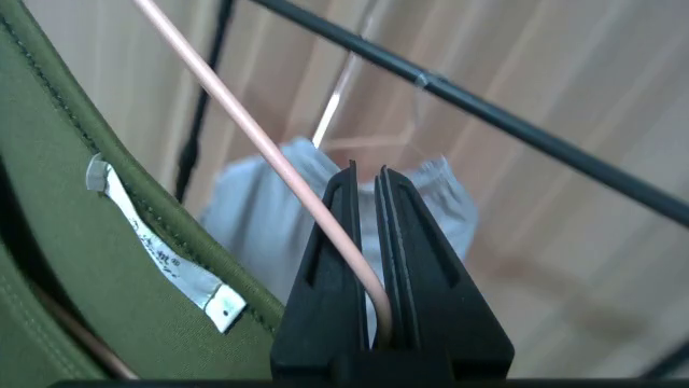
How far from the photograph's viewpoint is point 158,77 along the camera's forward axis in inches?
34.46

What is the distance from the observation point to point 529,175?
0.692m

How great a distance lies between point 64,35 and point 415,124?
943 millimetres

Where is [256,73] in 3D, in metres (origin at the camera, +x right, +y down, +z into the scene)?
(-0.197, -0.274, 0.781)

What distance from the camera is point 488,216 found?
75.6 cm

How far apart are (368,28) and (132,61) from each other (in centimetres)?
62.1

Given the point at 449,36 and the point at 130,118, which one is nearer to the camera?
the point at 449,36

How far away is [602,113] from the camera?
1.950 ft

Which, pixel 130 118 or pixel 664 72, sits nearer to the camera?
pixel 664 72

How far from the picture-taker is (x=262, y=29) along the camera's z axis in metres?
0.735

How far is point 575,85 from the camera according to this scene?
59.2cm

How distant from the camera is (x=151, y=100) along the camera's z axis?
0.916 meters

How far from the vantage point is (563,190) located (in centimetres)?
68.3

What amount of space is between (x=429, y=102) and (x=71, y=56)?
958 millimetres

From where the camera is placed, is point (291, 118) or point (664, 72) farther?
point (291, 118)

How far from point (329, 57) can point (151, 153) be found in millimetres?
629

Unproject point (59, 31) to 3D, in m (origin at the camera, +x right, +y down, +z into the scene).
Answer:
(-0.748, -0.430, 0.899)

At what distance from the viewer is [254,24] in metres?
0.737

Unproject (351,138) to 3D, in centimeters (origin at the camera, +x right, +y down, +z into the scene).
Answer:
(1.6, -12.7, 77.6)

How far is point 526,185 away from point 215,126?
0.745 meters

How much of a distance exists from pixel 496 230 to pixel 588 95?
0.312 metres
